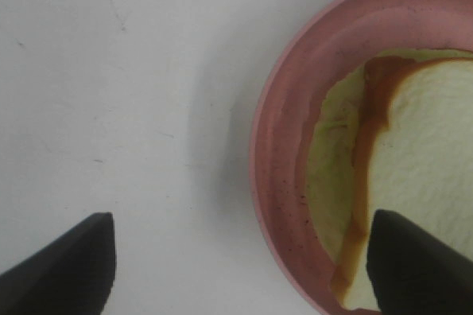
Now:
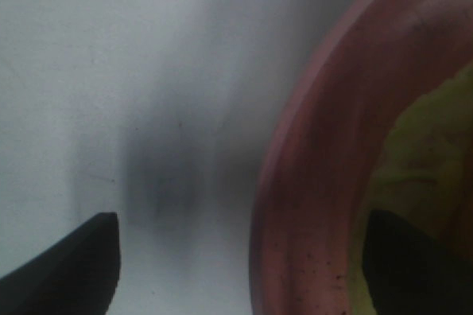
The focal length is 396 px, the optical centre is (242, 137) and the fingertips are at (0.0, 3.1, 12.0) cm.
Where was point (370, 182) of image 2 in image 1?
[315, 130]
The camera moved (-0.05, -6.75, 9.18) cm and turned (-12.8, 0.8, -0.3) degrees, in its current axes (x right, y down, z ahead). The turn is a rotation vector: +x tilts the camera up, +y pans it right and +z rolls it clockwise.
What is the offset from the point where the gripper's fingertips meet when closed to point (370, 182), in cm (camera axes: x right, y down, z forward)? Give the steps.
Match in image 1: (315, 130)
Lens distortion: small
Without the rotation = (315, 130) rotated by (12.8, -0.8, 0.3) degrees = (312, 40)
Parallax in y = 40 - 182 = -142 px
Pixels from centre = 40 - 137 = -97 px
Depth = (focal length × move down - pixels from centre × move ahead) / parallax = (396 × (-6.75) - (-97) × 9.18) / (-142) = (-2673 - (-890.46)) / (-142) = -1782.54 / (-142) = 12.6 cm
Right of the camera = (x - centre x) × depth / focal length = (370 - 242) × 12.6 / 396 = 4.1 cm
Down from the camera = (y - centre y) × depth / focal length = (182 - 137) × 12.6 / 396 = 1.4 cm
From the fingertips = (right, down, depth) - fingertips = (4.1, 1.4, 12.6) - (0.0, 3.1, 12.0) = (4.1, -1.7, 0.6) cm
Between the fingers? maybe
